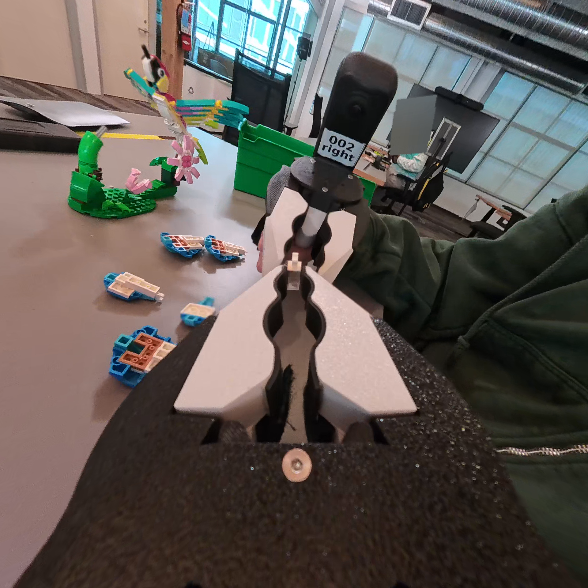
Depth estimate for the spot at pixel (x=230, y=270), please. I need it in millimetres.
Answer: Somewhere near 285 mm.
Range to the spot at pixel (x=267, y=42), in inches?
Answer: Approximately 184.6 in.
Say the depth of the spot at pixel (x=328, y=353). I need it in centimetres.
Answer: Looks like 8.0 cm.
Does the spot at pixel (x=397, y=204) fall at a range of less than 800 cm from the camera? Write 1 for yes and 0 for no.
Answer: 1
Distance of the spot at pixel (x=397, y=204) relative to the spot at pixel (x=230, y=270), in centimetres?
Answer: Just about 427.1 cm.
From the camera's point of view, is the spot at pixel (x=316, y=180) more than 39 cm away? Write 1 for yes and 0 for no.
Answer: 0
